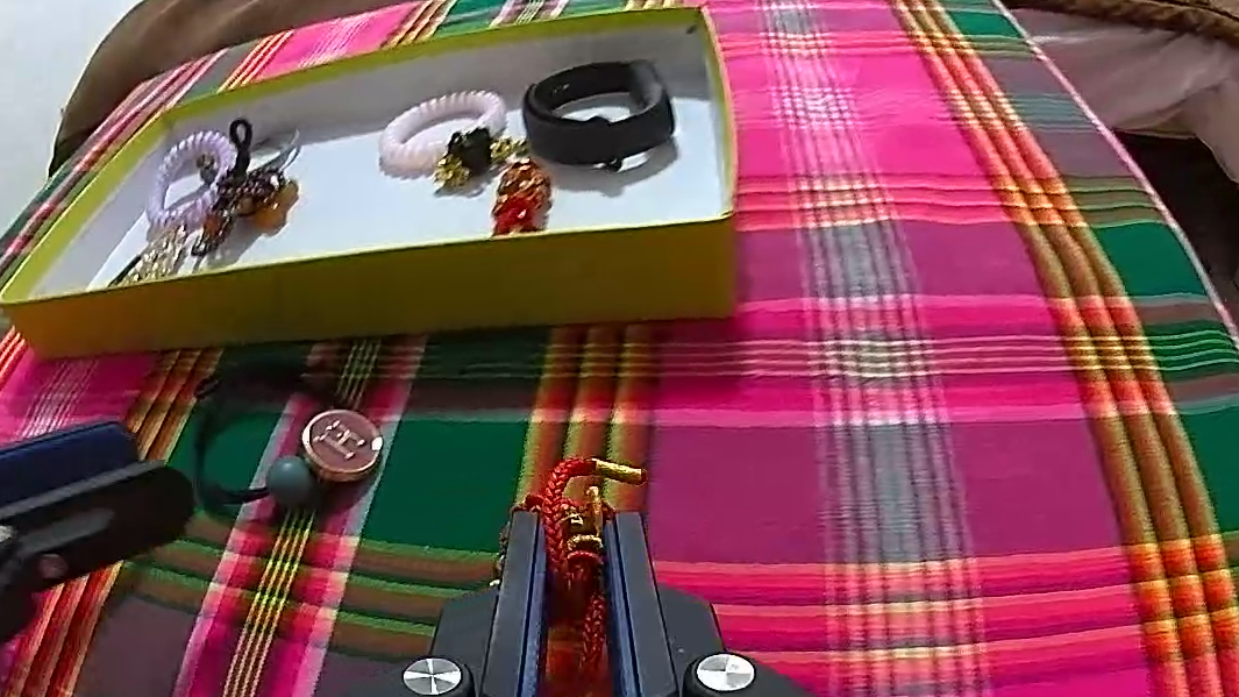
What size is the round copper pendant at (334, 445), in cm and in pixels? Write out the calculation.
Real span ≈ 2.1 cm
Endpoints: (301, 445), (383, 445)
Apparent span = 383 - 301 = 82 px
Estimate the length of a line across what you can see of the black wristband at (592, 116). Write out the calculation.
Real span ≈ 5.3 cm
Endpoints: (523, 123), (673, 109)
Apparent span = √((673 - 523)² + (123 - 109)²) = 151 px
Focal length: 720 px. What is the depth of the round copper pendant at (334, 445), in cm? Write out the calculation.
Distance from the camera = focal length · real span / apparent span = 720 · 2.1 / 82 = 18.4 cm
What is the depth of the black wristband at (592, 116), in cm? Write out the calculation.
Distance from the camera = focal length · real span / apparent span = 720 · 5.3 / 151 = 25.3 cm
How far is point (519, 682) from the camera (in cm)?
8.0
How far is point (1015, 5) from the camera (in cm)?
55.2
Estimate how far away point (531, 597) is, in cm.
9.7
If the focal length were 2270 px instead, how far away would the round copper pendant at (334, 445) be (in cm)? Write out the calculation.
Distance from the camera = focal length · real span / apparent span = 2270 · 2.1 / 82 = 58.1 cm
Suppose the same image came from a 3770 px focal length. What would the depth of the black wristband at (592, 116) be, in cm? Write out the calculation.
Distance from the camera = focal length · real span / apparent span = 3770 · 5.3 / 151 = 132.3 cm
